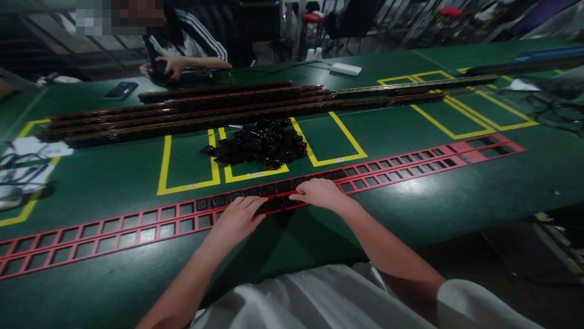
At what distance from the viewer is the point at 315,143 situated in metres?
0.52

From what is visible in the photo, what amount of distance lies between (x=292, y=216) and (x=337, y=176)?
191mm

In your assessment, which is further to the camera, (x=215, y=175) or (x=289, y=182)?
(x=215, y=175)

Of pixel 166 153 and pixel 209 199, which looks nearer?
pixel 209 199

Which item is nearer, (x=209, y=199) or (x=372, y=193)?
(x=209, y=199)

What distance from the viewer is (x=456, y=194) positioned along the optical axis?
41.5 cm

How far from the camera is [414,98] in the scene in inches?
24.69

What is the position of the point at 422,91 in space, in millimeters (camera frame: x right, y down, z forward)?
(613, -436, 647)

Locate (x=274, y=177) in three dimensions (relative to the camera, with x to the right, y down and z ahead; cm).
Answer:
(-3.3, 5.3, 44.2)

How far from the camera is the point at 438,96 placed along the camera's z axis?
24.74 inches

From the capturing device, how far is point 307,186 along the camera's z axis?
331 mm

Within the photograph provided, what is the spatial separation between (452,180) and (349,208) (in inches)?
16.30

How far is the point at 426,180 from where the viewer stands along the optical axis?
439 mm

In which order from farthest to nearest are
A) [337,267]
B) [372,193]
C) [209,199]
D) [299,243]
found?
1. [372,193]
2. [209,199]
3. [299,243]
4. [337,267]

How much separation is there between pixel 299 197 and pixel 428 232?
0.36 m

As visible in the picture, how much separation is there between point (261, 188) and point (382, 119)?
60.0 centimetres

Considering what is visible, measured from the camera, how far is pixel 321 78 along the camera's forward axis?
726mm

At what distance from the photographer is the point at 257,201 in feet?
1.05

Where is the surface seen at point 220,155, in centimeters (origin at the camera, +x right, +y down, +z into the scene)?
(-20.2, -4.0, 45.1)

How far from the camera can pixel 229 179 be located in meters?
0.44

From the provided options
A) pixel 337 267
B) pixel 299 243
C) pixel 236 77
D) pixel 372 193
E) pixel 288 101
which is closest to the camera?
pixel 337 267

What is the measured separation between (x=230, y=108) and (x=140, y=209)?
1.706 ft

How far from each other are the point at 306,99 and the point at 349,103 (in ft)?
0.59
